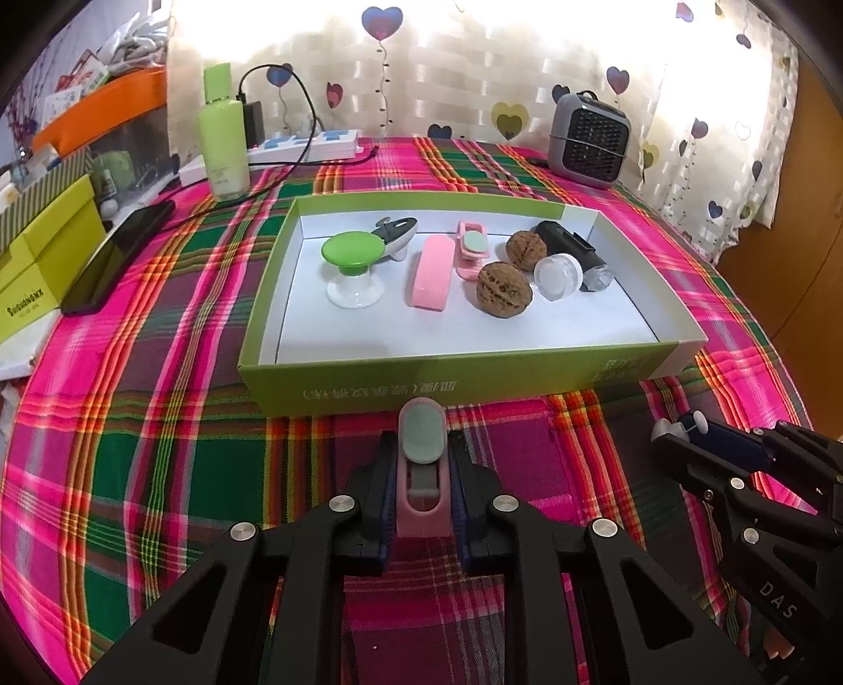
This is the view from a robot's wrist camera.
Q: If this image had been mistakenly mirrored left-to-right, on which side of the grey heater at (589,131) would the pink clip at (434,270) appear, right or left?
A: right
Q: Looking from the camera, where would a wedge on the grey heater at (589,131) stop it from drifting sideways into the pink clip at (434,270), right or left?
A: left
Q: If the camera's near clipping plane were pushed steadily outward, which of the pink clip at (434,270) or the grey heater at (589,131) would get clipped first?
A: the pink clip
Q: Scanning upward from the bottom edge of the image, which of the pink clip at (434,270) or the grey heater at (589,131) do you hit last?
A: the grey heater
